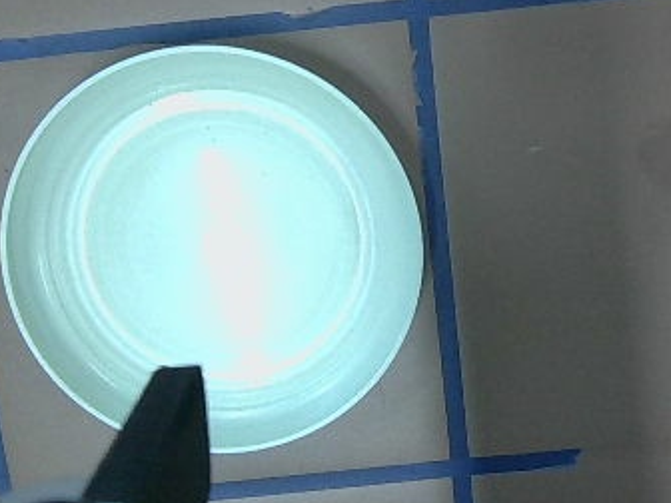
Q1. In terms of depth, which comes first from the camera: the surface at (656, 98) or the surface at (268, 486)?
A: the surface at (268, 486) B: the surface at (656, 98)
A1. B

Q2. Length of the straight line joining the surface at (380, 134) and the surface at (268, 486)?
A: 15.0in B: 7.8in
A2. B

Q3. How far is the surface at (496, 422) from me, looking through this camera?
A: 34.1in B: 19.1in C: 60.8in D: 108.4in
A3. B

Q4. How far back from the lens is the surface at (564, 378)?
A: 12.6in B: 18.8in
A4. B

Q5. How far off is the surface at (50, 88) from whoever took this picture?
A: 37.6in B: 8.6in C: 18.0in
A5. C

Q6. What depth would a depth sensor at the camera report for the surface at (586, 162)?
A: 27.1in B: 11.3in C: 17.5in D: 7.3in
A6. C

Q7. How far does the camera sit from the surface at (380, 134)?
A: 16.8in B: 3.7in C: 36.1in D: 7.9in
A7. A

